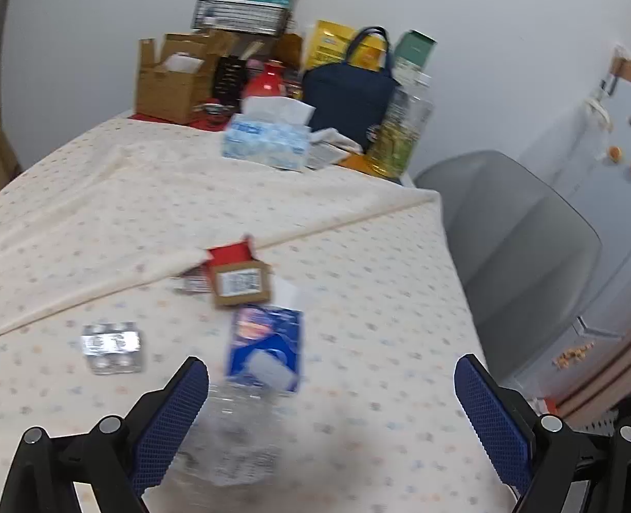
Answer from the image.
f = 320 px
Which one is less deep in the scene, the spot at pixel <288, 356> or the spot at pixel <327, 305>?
the spot at pixel <288, 356>
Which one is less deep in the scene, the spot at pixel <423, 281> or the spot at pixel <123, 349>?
the spot at pixel <123, 349>
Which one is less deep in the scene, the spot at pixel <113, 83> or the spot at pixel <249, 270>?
the spot at pixel <249, 270>
